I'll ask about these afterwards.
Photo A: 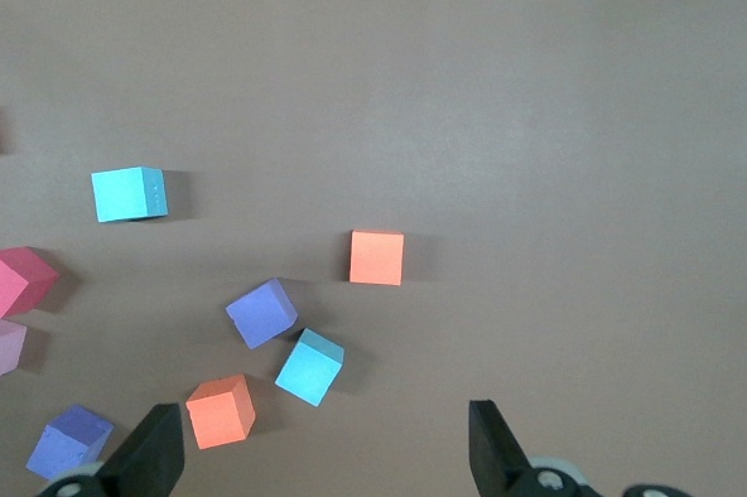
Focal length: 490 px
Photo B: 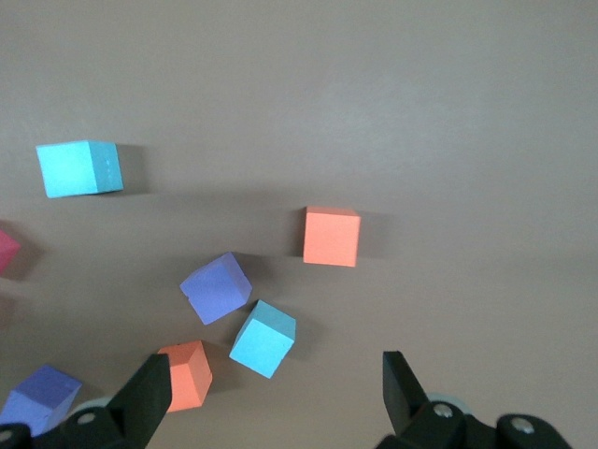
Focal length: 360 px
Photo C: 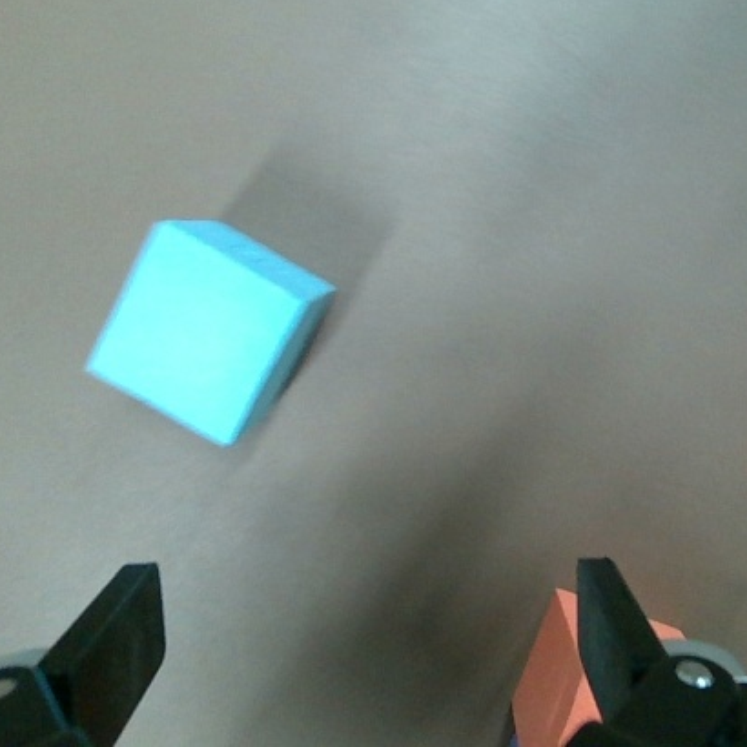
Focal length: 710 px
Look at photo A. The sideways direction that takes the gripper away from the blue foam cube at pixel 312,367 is right.
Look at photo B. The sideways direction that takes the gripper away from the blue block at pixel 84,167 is right.
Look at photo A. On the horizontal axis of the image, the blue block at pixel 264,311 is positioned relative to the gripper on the left.
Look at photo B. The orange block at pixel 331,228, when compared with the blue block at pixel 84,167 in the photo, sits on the right.
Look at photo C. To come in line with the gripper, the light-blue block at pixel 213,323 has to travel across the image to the right.
